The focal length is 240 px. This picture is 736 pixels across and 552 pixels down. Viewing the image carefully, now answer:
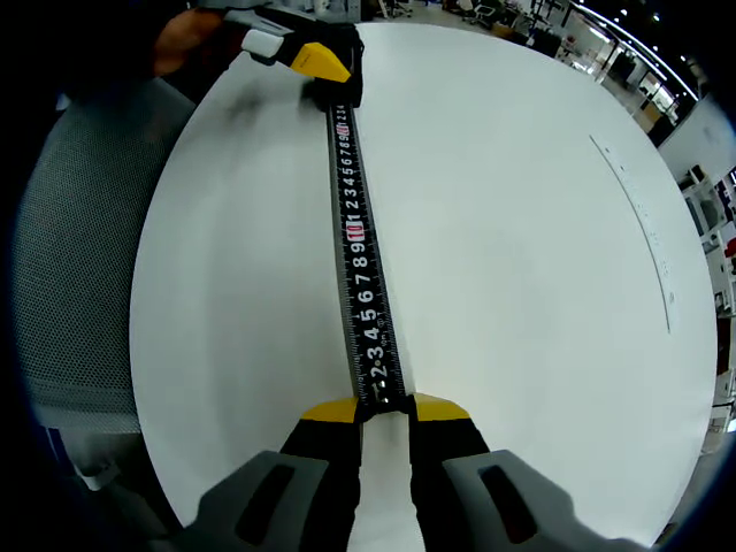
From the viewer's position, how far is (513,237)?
0.154m

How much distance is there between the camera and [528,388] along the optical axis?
12.6cm

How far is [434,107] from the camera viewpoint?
0.194 m

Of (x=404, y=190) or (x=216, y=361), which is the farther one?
(x=404, y=190)

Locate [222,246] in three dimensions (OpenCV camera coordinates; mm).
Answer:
(-113, -26, 151)

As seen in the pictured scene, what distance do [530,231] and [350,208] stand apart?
13.4 centimetres

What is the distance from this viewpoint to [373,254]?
0.136 metres

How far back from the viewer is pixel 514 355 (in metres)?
0.132

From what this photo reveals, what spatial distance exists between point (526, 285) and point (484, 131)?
0.153 metres

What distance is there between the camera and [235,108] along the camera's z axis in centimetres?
20.4

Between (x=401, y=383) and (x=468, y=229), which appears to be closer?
(x=401, y=383)

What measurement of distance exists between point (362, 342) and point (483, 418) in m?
0.090

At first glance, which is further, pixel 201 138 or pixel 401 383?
pixel 201 138

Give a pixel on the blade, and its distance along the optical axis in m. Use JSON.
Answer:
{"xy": [358, 252], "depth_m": 0.134}

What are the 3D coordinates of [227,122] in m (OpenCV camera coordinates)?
(-0.173, -0.185, 0.196)

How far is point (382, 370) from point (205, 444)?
0.145 m

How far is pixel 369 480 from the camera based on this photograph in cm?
11.1

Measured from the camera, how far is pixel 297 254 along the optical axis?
0.490 feet
